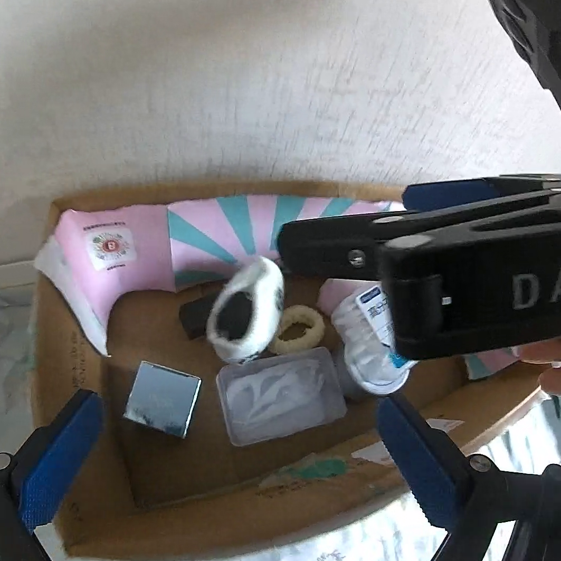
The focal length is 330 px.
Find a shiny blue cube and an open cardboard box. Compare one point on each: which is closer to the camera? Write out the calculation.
Shiny blue cube: pixel (162, 398), depth ~ 18.8 cm
Open cardboard box: pixel (83, 348), depth ~ 16.7 cm
Compare the depths: 16.7 < 18.8
Closer to the camera: open cardboard box
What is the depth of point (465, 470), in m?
0.062
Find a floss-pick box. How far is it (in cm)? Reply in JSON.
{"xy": [368, 348], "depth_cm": 16.3}
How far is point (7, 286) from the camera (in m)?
0.205
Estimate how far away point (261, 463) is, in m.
0.182
